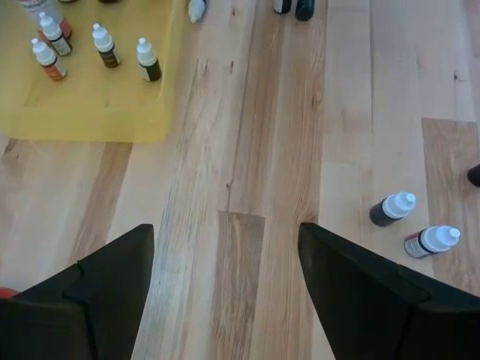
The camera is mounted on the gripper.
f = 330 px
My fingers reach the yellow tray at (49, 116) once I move 0.137 meters to the left, 0.015 meters up and 0.179 meters forward.
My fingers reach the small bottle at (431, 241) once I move 0.152 meters to the right, 0.059 meters down and 0.101 meters forward.
